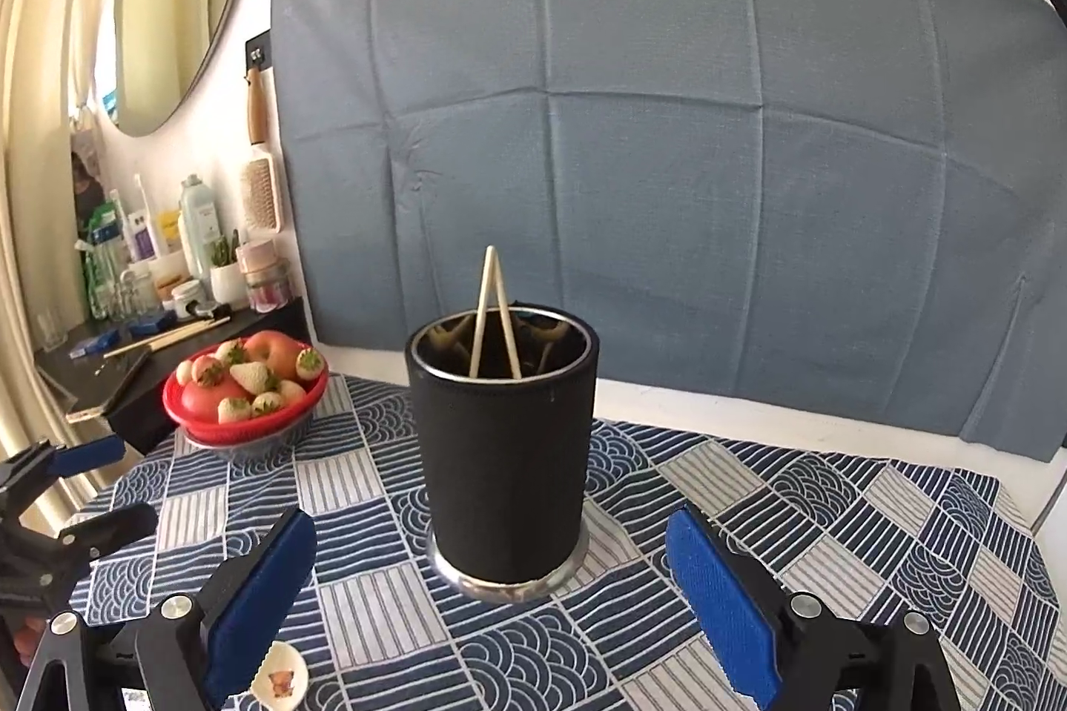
**Question:** After flipping this image so top swaps with bottom, is the red fruit basket seen at (208, 432) on the right or left?
**Answer:** Left

**Question:** In a 1x2 grid whose cells are indexed by increasing x, which cell contains the red fruit basket seen at (208, 432), column 1 or column 0?
**Answer:** Column 0

